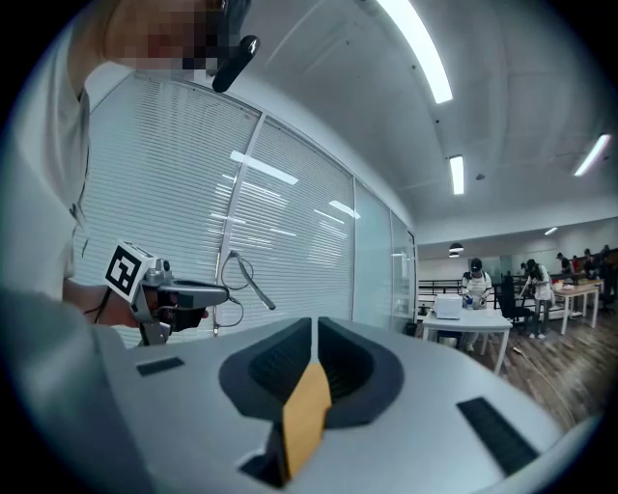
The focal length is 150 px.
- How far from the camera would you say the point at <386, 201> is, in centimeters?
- 220 cm, roughly.
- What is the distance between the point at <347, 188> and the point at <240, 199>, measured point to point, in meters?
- roughly 1.08 m
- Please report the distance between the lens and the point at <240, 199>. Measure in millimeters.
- 724 mm from the camera.
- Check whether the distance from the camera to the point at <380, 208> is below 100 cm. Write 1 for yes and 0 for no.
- 0
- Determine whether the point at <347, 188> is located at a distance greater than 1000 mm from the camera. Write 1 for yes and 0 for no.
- 1
